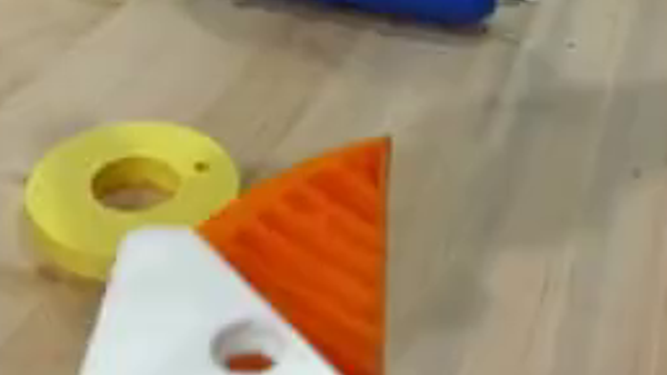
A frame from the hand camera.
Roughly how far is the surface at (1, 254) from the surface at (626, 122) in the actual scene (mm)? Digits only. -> 315
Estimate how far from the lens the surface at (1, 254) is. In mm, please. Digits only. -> 394
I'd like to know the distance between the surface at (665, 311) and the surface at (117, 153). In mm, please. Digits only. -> 246
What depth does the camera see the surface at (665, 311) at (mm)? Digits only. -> 392
